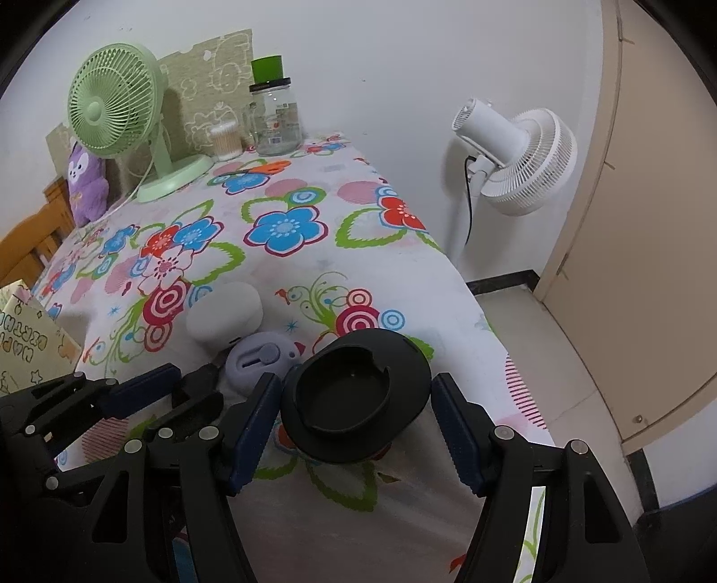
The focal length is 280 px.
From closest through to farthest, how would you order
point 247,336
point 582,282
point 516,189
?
point 247,336
point 516,189
point 582,282

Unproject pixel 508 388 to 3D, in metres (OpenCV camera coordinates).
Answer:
(0.088, 0.047, 0.138)

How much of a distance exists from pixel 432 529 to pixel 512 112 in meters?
0.880

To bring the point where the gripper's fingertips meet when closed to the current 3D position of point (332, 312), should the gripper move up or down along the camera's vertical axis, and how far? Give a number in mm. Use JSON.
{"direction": "up", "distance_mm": 33}

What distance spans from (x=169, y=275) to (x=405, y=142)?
60.6 centimetres

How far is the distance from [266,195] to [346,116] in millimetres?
368

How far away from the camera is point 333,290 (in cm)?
19.4

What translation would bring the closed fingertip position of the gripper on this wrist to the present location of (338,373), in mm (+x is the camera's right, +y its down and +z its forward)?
(-9, -7, -10)

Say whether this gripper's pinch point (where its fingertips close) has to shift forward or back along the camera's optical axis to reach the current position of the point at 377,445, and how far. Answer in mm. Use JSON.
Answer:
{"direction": "back", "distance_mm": 29}

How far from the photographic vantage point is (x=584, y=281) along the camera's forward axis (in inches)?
32.35

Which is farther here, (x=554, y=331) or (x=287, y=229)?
(x=554, y=331)

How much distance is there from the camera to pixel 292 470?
11.6 centimetres

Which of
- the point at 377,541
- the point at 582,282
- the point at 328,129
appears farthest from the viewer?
the point at 582,282

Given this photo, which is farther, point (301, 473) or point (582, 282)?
point (582, 282)

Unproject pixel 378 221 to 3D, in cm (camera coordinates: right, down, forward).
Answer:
(2.1, -8.1, 25.2)

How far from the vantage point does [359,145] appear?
57.4 cm

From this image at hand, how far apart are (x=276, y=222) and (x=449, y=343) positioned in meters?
0.201

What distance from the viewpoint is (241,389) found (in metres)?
0.141

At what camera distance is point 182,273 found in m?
0.220

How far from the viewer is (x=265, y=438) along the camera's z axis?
0.092 meters

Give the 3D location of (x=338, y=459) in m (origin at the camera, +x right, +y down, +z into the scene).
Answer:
(-0.007, 0.059, 0.095)

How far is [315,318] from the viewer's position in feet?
0.582

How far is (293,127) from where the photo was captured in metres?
0.400

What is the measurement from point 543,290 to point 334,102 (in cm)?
115.1

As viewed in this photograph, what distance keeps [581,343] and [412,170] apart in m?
1.005

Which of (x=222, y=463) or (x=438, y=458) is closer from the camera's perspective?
(x=222, y=463)

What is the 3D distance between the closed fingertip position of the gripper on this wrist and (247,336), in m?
0.077
